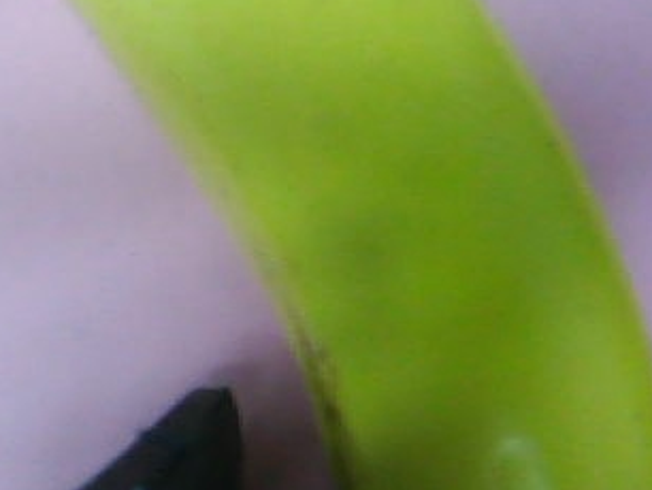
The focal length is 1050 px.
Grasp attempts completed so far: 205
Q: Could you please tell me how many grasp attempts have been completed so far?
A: 205 grasp attempts
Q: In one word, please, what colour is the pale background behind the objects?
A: Lilac
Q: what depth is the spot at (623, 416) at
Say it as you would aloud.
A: Nine centimetres.
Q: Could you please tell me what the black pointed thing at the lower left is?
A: It looks like the tip of one of the gripper's fingers, though it is too blurry to be certain.
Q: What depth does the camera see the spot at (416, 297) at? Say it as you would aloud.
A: Nine centimetres.
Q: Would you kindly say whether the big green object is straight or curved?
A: The big green object is curved.
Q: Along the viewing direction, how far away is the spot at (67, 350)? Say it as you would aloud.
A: Fourteen centimetres.
